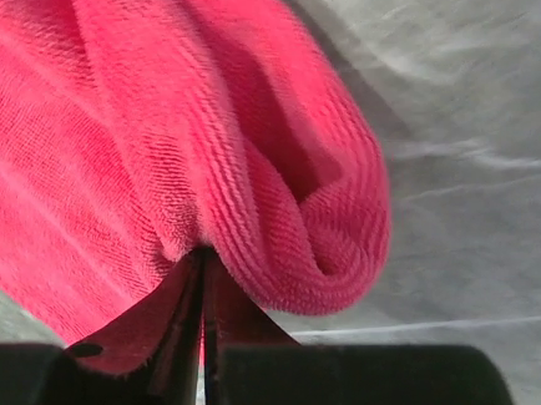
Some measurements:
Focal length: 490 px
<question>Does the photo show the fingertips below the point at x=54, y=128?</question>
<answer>yes</answer>
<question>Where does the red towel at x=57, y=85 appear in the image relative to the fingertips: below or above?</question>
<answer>above</answer>
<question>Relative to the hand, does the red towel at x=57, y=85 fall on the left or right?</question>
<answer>left</answer>
